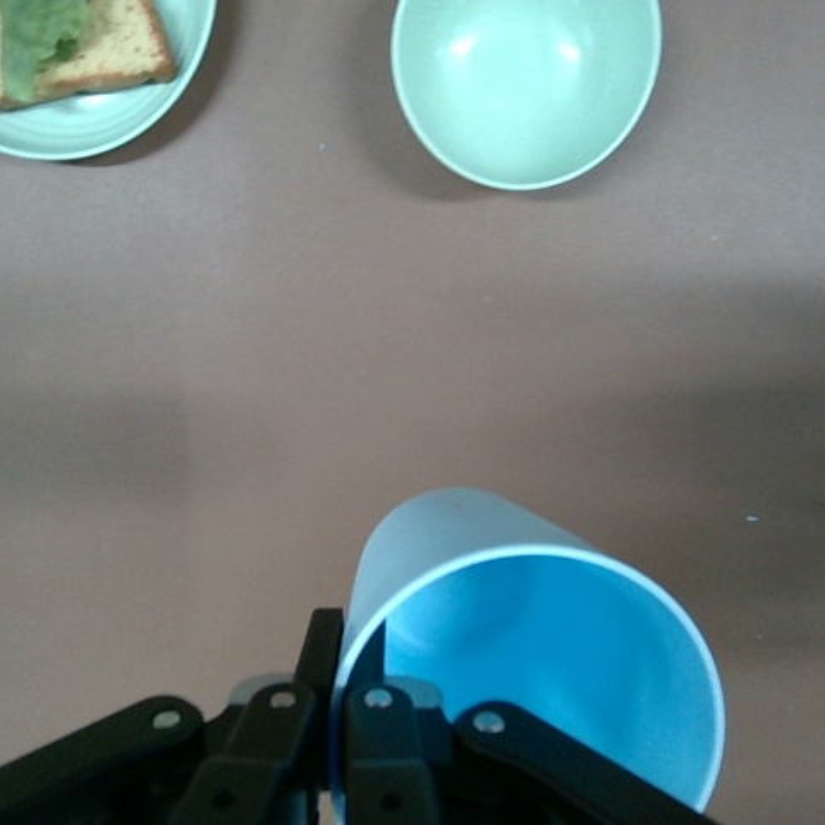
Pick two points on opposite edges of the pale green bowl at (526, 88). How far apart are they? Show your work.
Actual span ~ 12.9 cm
Opposite edges: (397, 95), (650, 95)
Span in pixels = 650 - 397 = 253 px
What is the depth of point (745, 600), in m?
0.477
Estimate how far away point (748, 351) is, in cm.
42.9
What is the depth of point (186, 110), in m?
0.391
